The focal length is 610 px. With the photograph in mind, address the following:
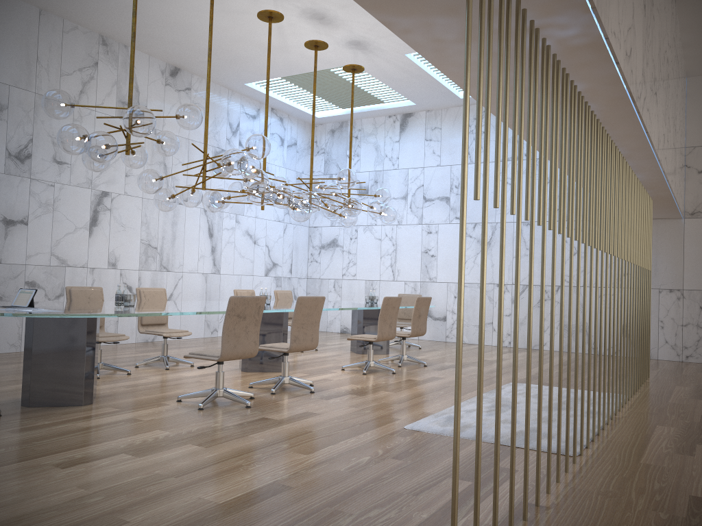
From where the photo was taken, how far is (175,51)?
408 inches

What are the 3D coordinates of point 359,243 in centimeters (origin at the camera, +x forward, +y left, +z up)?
(1401, -20, 45)

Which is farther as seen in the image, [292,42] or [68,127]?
[292,42]

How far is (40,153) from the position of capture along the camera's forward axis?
8911 millimetres

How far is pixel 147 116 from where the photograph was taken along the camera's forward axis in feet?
17.6

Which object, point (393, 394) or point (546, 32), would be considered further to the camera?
point (393, 394)

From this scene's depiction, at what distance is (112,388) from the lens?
20.0ft

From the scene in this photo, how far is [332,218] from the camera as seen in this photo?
30.4ft

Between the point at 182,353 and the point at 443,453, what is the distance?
601cm

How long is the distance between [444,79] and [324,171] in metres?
4.07

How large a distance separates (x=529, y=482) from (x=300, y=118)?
1193 centimetres

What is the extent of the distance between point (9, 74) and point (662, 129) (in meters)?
8.41

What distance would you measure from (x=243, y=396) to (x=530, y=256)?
3.72 m

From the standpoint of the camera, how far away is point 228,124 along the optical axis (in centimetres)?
1230

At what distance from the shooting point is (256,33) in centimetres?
951

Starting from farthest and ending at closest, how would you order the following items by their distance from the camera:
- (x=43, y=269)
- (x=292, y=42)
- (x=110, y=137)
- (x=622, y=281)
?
1. (x=292, y=42)
2. (x=43, y=269)
3. (x=622, y=281)
4. (x=110, y=137)

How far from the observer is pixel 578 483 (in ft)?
11.7

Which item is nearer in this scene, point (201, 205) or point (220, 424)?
point (220, 424)

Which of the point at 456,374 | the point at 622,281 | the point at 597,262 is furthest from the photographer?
the point at 622,281

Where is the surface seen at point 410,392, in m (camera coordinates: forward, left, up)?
(6.48, -0.64, -1.38)

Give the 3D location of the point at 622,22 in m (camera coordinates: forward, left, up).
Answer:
(3.70, -1.65, 1.47)

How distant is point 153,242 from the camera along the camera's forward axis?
10.7 metres

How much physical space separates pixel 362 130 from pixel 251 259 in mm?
4025
